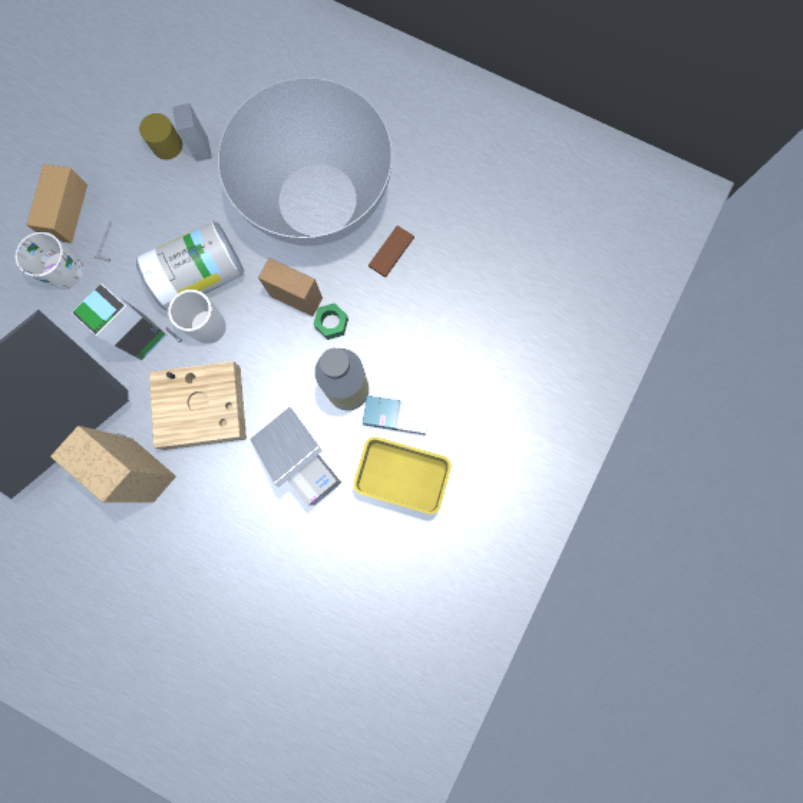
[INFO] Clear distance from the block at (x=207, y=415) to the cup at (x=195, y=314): 3.3 centimeters
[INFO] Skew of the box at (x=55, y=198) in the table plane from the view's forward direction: 11 deg
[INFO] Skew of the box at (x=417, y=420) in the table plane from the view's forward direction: 79 deg
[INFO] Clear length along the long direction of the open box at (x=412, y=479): 9.8 centimeters
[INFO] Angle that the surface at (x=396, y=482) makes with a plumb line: 90 deg
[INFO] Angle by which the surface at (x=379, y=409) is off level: 0 deg
